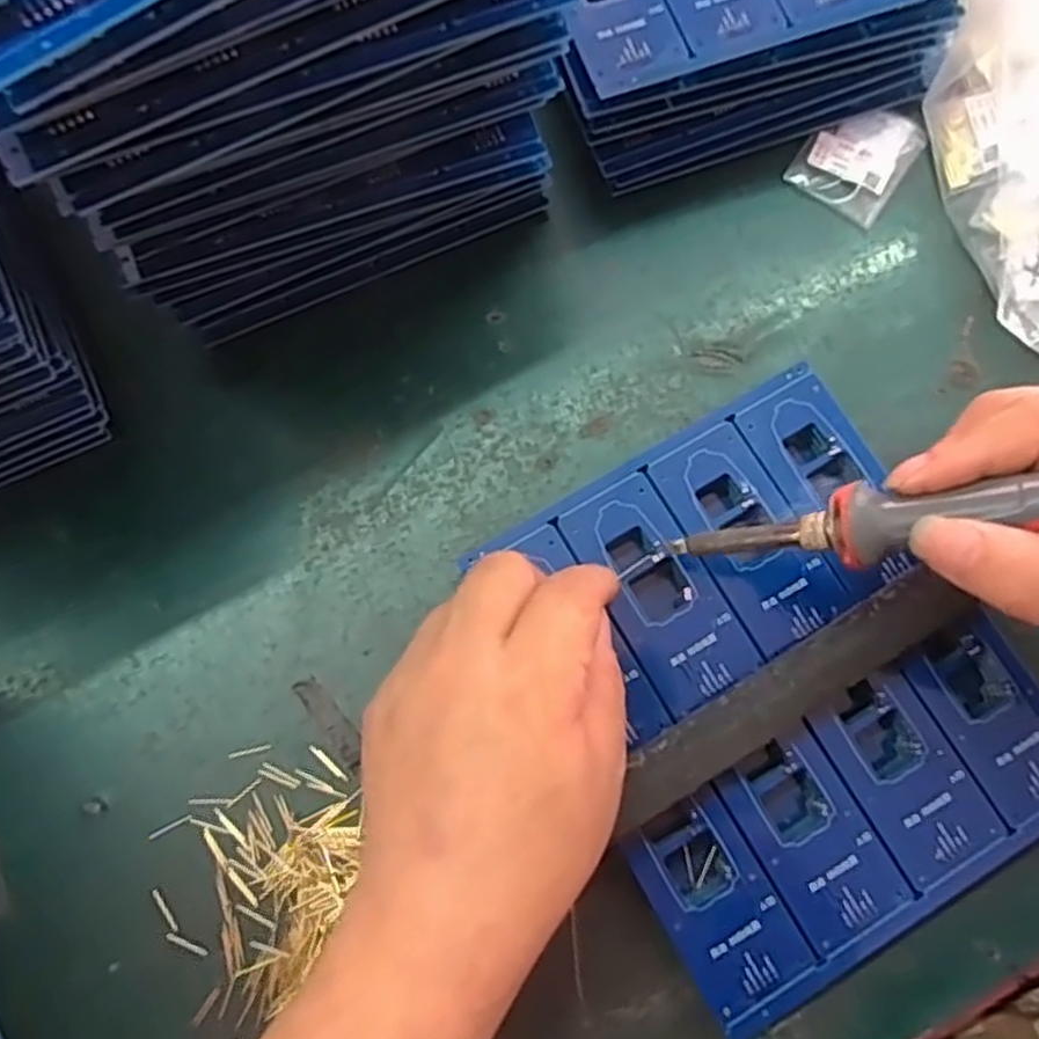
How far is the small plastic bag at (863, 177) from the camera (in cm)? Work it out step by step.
Opposite edges: (895, 111), (829, 208)
Physical span: about 5.4 cm
Apparent span = sqrt((895 - 829)^2 + (208 - 111)^2) = 117 px
Focal length: about 830 px
Depth = focal length * physical span / apparent span = 830 * 5.4 / 117 = 38.3 cm
